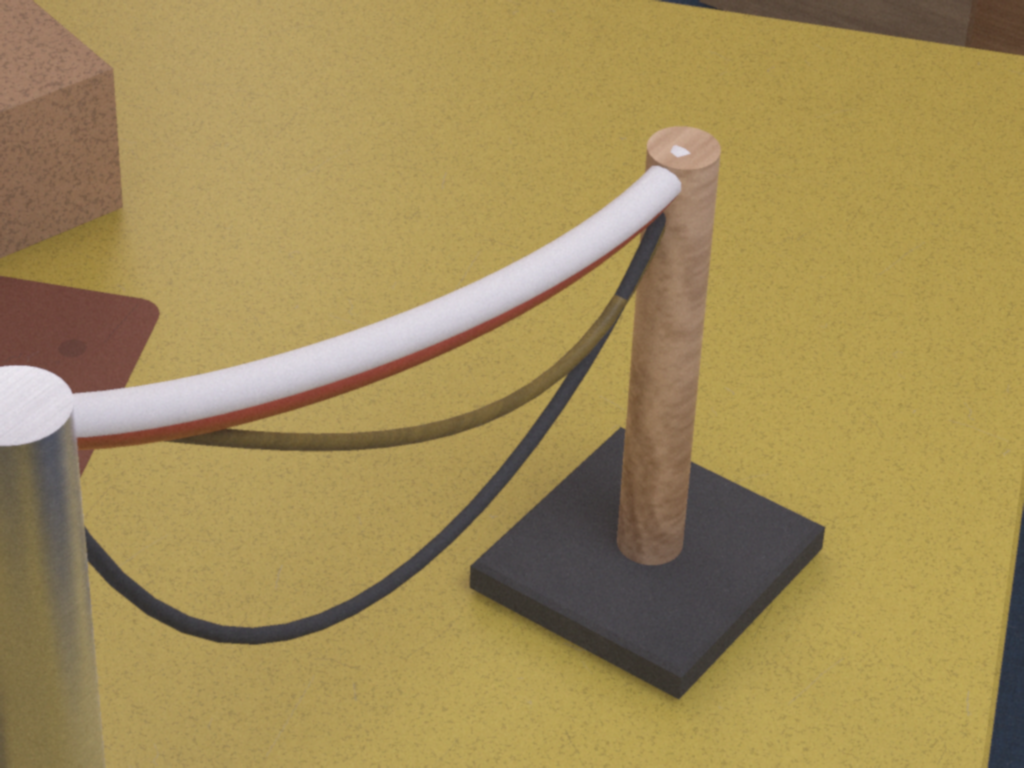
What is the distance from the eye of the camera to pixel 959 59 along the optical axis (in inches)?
51.79

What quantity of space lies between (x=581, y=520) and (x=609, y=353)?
116 mm

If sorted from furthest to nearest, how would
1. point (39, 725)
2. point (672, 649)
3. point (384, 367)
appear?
point (672, 649)
point (384, 367)
point (39, 725)

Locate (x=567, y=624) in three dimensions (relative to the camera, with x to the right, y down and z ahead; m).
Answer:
(0.020, 0.085, 1.017)

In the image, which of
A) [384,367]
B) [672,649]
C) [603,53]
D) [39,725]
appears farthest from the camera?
[603,53]

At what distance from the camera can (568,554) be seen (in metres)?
1.037

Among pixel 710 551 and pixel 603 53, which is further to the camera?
pixel 603 53

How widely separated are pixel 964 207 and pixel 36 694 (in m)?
0.615

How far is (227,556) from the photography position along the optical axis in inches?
41.41

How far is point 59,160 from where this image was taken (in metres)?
1.172

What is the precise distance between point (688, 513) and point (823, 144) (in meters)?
0.266

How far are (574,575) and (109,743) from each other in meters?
0.175

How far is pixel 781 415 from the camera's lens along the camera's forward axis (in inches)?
44.16

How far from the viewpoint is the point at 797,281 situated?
1.186 metres

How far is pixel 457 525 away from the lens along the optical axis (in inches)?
35.53

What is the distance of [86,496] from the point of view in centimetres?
107.4

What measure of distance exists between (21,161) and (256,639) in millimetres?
395

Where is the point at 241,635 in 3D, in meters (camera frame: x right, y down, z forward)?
(-0.076, 0.071, 0.813)

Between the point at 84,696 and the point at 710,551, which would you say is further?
the point at 710,551

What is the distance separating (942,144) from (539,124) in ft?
0.580

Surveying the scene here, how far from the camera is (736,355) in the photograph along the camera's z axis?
3.769 ft

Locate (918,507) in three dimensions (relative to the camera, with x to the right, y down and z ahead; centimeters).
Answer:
(15.3, 4.6, 108.4)

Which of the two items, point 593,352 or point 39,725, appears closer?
point 39,725
